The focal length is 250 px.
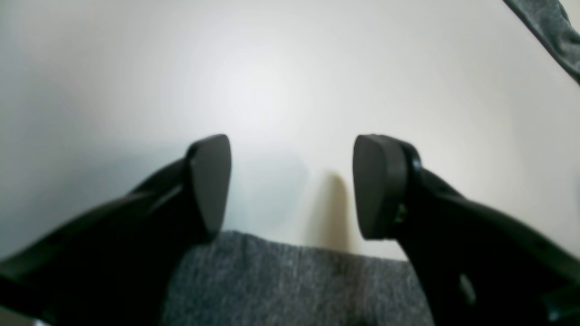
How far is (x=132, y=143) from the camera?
0.401ft

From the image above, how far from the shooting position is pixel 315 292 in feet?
0.417

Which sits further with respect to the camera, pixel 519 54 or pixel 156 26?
pixel 519 54

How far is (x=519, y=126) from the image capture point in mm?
188

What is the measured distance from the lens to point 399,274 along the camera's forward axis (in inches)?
5.57

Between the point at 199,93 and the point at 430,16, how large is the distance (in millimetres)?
176

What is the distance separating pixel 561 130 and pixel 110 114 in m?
0.323

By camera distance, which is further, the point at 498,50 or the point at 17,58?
the point at 498,50

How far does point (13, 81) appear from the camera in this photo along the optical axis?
0.372 feet

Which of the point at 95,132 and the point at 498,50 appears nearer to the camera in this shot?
the point at 95,132

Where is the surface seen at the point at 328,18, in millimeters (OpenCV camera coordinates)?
(22, -96, 160)

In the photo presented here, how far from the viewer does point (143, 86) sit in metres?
0.127

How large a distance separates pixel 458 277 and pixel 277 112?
0.366 feet

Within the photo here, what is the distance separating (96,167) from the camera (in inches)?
4.62

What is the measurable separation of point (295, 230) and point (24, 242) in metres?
0.123

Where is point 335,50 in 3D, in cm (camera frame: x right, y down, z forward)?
(2.6, -7.4, 15.8)

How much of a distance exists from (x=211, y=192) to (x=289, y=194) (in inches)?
2.13

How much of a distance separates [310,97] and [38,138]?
138mm

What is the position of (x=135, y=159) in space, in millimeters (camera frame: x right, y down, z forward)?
(-79, -3, 122)

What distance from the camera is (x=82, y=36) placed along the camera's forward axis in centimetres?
12.3

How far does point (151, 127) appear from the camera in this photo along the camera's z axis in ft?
0.412
